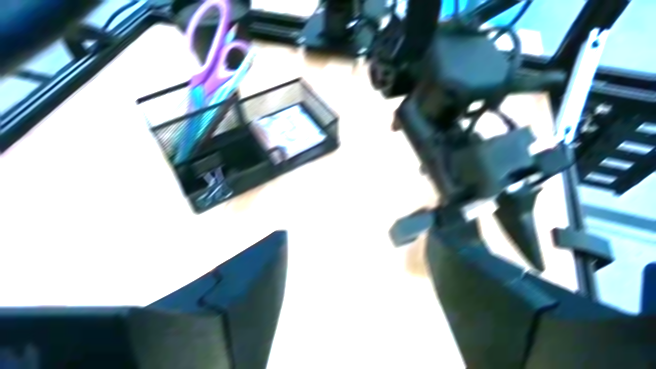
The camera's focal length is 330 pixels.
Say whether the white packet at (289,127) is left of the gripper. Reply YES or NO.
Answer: YES.
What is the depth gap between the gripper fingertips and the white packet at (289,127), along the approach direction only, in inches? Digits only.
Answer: 14.2
